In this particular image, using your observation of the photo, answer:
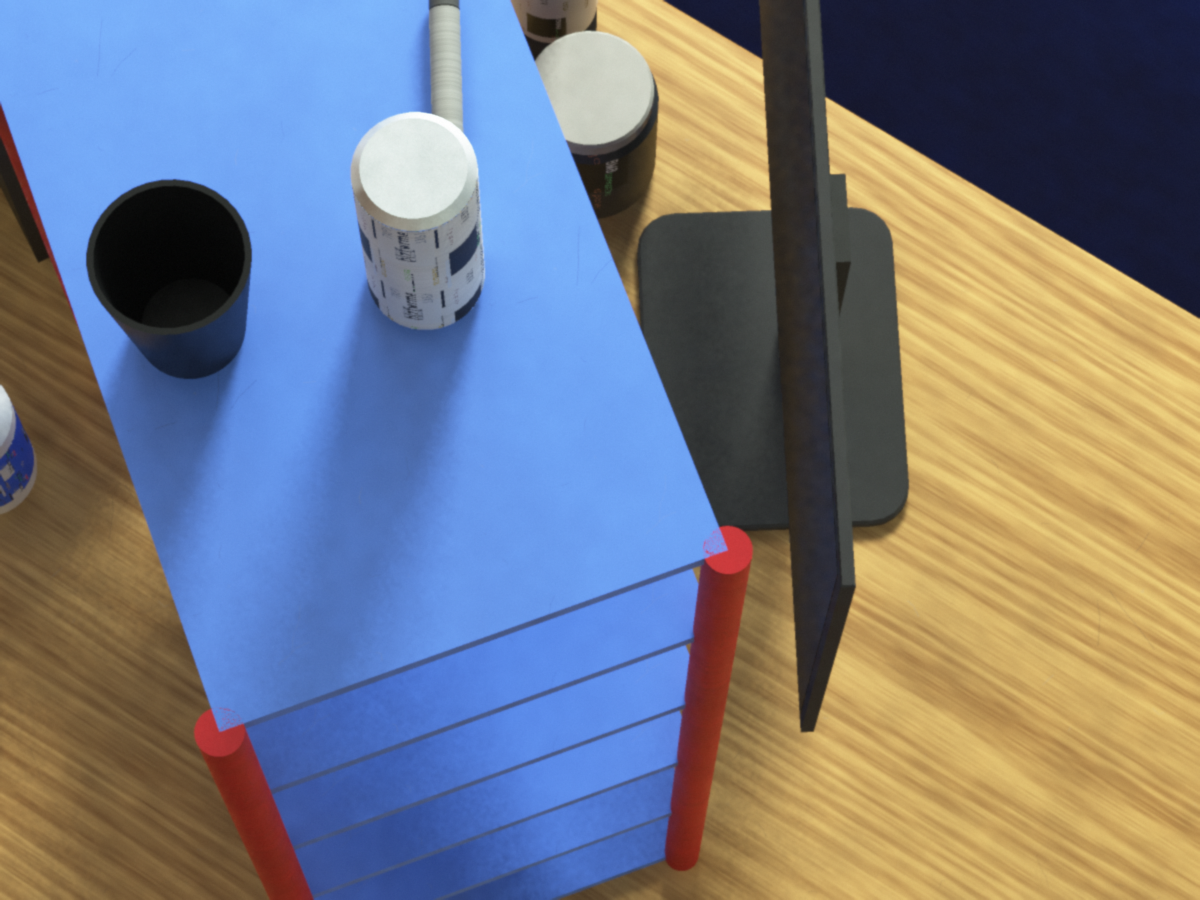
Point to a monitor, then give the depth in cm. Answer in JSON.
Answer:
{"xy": [737, 350], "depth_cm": 235.2}

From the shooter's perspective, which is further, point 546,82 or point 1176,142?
point 1176,142

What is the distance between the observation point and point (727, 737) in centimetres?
228.6

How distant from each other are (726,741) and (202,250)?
2.618 ft

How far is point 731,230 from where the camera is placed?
237.7 centimetres

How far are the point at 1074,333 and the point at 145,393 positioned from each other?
930mm

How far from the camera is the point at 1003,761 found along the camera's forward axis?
2283mm

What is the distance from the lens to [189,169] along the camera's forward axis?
162.9 cm

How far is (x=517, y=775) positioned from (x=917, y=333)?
0.531m

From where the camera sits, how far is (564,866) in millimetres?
2250

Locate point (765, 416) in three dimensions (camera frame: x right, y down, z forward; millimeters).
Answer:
(108, -22, 2339)

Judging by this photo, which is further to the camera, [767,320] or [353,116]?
[767,320]

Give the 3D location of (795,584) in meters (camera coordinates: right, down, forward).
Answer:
(0.117, 0.081, 2.142)

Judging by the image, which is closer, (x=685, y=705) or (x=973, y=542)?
(x=685, y=705)

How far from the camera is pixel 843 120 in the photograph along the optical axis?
2.412 meters

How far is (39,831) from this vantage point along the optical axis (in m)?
2.265

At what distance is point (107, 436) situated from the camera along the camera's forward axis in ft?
7.685

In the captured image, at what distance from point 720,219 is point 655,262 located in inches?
2.09

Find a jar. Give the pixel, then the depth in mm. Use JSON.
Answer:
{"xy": [604, 114], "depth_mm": 2278}
